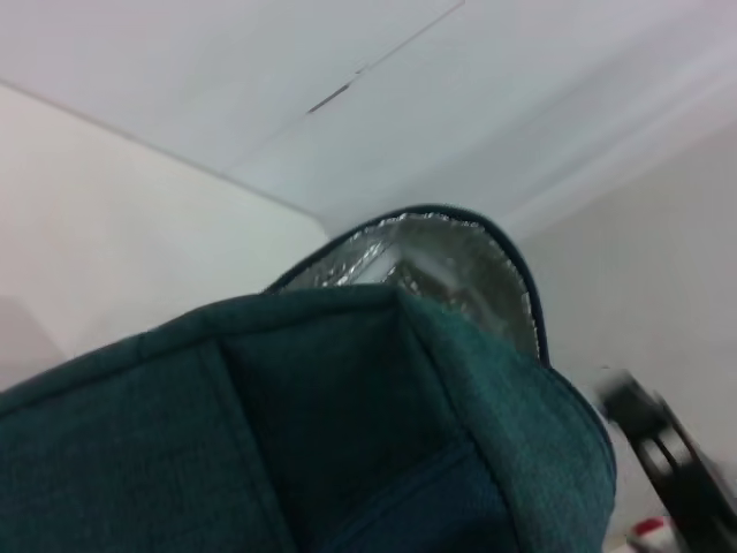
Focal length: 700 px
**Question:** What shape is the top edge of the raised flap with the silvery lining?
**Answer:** It is a rounded arch.

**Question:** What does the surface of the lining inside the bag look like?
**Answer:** It is shiny, silvery and wrinkled, like foil.

**Question:** Can you tell how far the white ceiling seen at <232, 69> is from the camera in inches? Use a full sentence.
**Answer:** From the lens, the white ceiling seen at <232, 69> is about 20.0 inches away.

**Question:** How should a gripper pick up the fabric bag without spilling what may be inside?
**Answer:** Grip the fabric firmly and lift it slowly, keeping its opening facing up.

